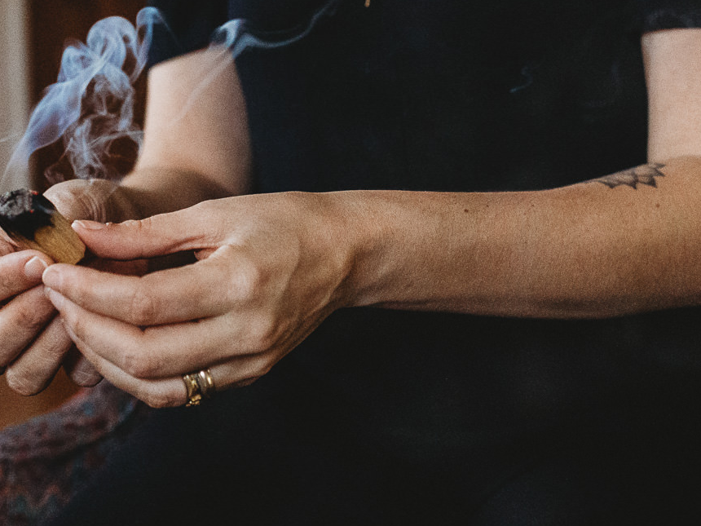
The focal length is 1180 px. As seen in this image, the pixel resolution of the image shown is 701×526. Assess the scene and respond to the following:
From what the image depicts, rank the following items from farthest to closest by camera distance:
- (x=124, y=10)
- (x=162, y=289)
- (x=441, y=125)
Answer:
(x=124, y=10) > (x=441, y=125) > (x=162, y=289)

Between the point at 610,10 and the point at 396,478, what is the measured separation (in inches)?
14.1

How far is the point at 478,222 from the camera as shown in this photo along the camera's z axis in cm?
69

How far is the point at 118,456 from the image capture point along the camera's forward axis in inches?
34.6

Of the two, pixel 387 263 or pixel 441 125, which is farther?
pixel 441 125

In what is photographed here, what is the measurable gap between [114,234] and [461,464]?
0.97 ft

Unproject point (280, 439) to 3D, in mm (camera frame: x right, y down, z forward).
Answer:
(-50, 124, 852)

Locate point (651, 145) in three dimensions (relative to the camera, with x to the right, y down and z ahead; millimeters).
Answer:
(201, -79, 799)

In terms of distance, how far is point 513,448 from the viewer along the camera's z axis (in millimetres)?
778

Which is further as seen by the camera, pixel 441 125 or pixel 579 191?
pixel 441 125

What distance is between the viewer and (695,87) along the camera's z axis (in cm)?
77

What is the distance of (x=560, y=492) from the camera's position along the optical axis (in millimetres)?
711

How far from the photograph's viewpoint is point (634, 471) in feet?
2.36

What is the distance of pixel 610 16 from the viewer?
0.84m

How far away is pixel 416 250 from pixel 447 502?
8.0 inches

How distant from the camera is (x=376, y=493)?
2.62ft

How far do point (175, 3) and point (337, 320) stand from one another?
0.31 m

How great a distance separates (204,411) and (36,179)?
2926 millimetres

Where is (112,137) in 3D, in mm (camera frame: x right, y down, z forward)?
(-205, -108, 1002)

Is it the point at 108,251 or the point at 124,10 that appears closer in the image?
the point at 108,251

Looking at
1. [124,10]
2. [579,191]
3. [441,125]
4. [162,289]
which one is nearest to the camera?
[162,289]

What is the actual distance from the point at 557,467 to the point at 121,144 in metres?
1.15

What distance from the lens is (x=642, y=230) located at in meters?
0.71
